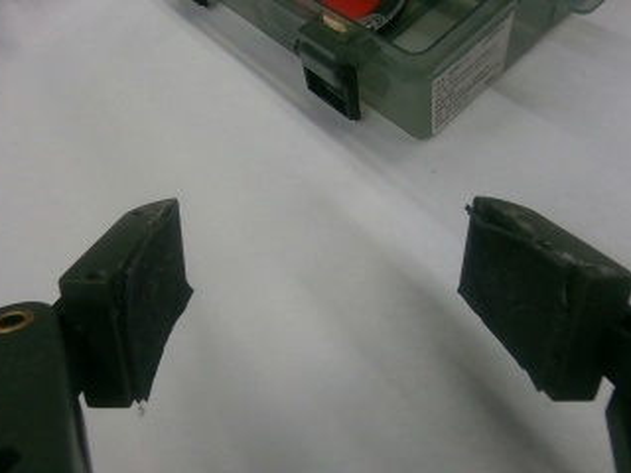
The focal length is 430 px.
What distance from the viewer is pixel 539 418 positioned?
0.360 ft

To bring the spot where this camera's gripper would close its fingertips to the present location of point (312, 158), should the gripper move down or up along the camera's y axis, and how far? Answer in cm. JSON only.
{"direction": "up", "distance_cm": 3.6}

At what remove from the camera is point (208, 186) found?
16.9 centimetres

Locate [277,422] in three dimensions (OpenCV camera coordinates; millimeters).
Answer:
(-11, 54, 124)

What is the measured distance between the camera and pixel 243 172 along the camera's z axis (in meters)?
0.168

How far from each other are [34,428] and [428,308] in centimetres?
10.4

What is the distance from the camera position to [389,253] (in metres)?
0.138

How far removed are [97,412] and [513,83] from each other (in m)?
0.183

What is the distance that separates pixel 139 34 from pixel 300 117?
122 millimetres

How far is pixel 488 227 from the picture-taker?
0.090 metres

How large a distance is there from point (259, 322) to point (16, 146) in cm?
17.2

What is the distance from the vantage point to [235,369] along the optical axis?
134 mm

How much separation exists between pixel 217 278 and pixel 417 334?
7.0 cm

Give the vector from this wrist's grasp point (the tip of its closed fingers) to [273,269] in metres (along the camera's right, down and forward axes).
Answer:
(-0.018, 0.005, 0.034)

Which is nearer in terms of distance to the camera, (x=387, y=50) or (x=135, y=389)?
(x=135, y=389)

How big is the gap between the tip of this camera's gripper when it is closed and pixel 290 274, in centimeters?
3.4

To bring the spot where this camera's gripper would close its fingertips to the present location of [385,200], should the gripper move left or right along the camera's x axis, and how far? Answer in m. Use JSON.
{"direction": "right", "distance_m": 0.021}

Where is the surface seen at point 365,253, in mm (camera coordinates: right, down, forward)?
(16, 5, 140)

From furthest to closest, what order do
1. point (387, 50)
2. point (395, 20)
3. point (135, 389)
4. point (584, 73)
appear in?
1. point (395, 20)
2. point (584, 73)
3. point (387, 50)
4. point (135, 389)

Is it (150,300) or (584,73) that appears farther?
(584,73)

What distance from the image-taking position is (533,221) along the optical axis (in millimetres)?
85

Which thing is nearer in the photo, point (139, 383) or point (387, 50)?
point (139, 383)

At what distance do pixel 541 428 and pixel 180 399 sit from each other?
0.336ft

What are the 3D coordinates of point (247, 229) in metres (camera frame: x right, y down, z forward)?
(-0.025, -0.003, 0.156)

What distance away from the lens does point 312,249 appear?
0.479ft

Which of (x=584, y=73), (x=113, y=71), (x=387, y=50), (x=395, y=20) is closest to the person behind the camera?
(x=387, y=50)

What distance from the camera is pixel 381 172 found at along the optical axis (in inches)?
6.00
